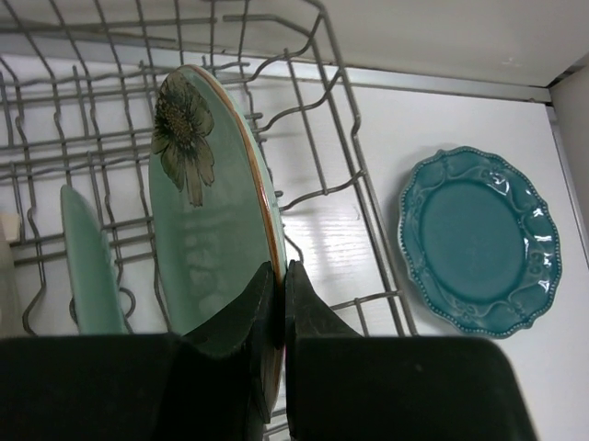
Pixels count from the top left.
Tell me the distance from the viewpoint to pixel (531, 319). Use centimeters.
37.1 centimeters.

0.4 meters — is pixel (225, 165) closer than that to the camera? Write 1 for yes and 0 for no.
1

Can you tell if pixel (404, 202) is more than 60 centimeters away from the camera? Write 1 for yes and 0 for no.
0

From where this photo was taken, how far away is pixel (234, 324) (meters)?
0.084 meters.

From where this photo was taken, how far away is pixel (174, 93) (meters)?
0.206 meters.

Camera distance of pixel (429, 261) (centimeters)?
37.3 centimeters.

